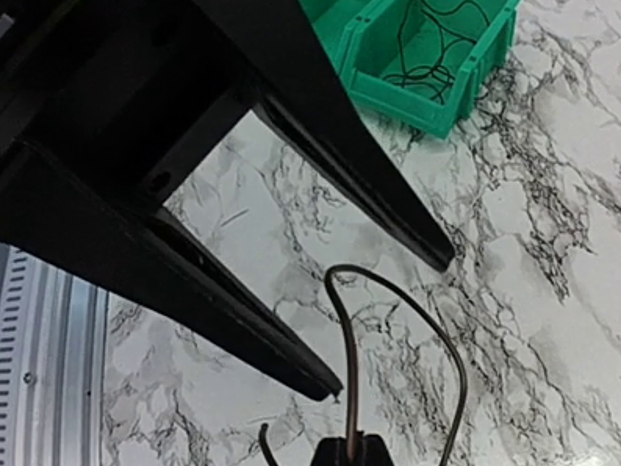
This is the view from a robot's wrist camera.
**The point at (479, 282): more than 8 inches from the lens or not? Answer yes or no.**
yes

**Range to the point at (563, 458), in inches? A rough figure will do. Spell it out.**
thirteen inches

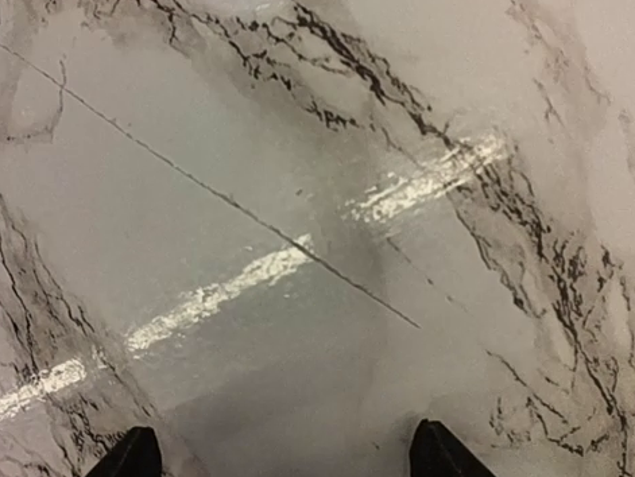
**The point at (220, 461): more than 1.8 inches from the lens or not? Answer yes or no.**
yes

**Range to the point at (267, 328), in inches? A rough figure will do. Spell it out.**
four inches

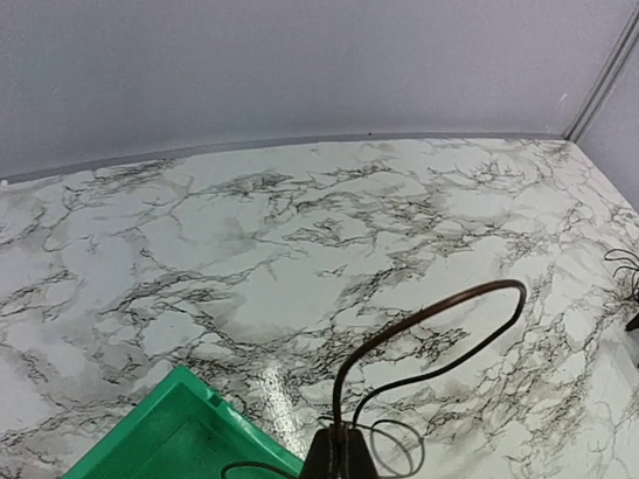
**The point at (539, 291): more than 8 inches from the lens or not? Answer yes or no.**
yes

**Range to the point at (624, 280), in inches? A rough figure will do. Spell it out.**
nineteen inches

